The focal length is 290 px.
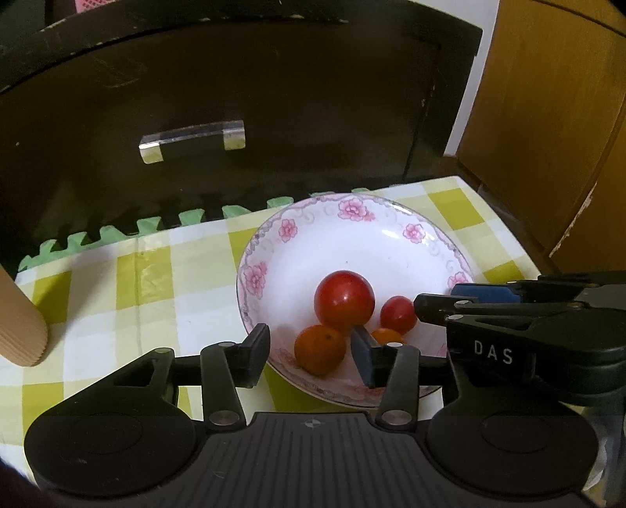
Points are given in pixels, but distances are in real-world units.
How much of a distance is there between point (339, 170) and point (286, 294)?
0.15 meters

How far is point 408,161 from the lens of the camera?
310 mm

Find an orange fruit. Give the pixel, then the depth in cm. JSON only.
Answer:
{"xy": [319, 350], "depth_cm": 17.2}

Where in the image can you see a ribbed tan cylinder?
[19, 324]

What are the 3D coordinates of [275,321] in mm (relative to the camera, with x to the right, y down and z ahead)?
(-26, 40, 202)

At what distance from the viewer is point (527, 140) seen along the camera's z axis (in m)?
0.55

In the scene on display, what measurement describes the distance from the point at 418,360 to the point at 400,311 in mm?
111

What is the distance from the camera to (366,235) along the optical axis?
0.26 m

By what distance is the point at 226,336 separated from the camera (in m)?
0.21

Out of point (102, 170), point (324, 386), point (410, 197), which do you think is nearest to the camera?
point (324, 386)

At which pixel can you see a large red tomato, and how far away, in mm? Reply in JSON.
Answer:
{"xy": [343, 302], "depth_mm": 186}

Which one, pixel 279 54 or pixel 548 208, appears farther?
pixel 548 208

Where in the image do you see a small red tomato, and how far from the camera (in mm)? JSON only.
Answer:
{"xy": [398, 314], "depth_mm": 200}

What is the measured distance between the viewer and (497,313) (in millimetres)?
108

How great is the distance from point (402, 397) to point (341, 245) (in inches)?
7.64

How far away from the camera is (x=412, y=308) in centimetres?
20.0

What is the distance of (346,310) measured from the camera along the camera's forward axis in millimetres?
186

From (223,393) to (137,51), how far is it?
0.778 ft

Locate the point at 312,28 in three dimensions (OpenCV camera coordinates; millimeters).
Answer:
(0, -187, 177)

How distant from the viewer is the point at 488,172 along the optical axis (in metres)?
0.71

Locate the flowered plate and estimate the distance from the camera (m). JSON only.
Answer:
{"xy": [394, 233], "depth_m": 0.261}

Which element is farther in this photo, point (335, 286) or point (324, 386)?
point (335, 286)
